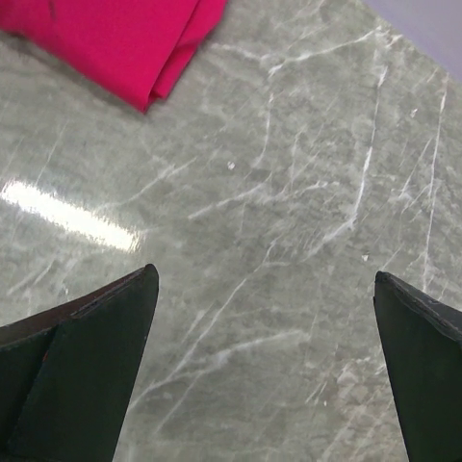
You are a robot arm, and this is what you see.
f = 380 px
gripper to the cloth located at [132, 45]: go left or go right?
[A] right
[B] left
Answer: [B]
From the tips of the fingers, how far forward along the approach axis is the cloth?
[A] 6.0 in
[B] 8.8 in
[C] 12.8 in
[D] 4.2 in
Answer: [B]
